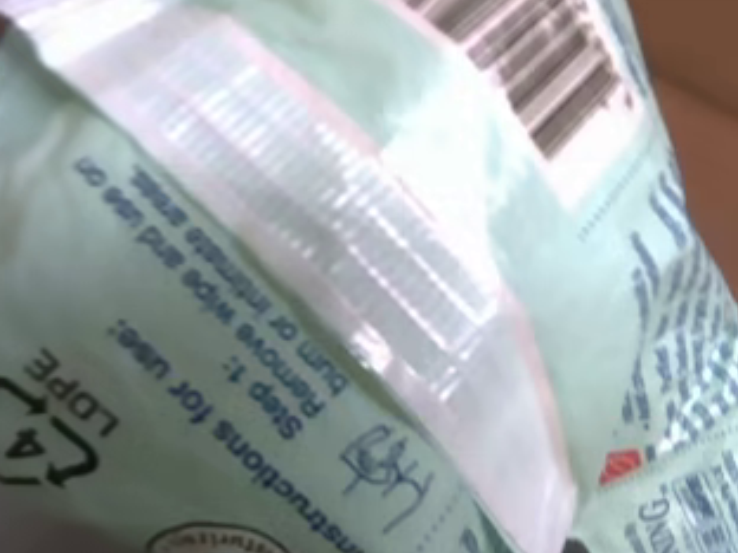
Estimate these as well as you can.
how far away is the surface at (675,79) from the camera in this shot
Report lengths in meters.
0.614
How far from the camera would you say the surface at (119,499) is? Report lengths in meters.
0.074
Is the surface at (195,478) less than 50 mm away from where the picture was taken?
Nope.
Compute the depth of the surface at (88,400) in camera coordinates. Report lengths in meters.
0.071
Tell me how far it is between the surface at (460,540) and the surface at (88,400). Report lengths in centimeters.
3.6
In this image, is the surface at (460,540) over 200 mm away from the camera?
Nope.
